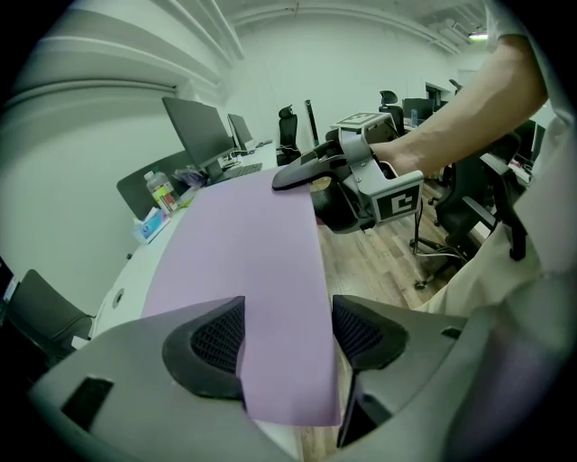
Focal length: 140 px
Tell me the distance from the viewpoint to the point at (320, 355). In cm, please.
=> 6.4 cm
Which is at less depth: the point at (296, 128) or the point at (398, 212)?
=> the point at (398, 212)
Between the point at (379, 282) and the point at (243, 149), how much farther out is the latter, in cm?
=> 51.1 cm
